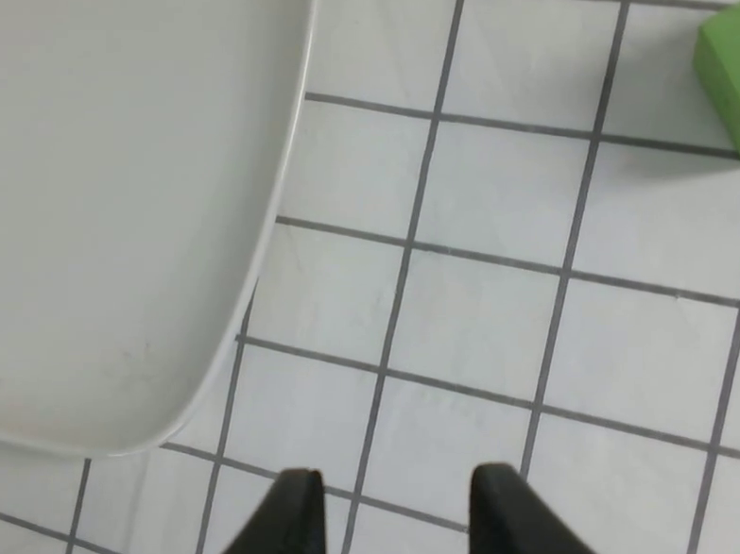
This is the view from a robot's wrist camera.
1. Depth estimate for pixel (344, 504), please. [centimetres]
roughly 26.8 centimetres
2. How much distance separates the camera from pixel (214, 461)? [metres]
roughly 0.280 metres
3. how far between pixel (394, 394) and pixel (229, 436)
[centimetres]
roughly 5.8 centimetres
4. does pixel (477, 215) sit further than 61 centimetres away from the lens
nope
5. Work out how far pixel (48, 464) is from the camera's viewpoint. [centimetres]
roughly 29.8 centimetres
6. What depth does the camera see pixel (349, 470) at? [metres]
roughly 0.267 metres
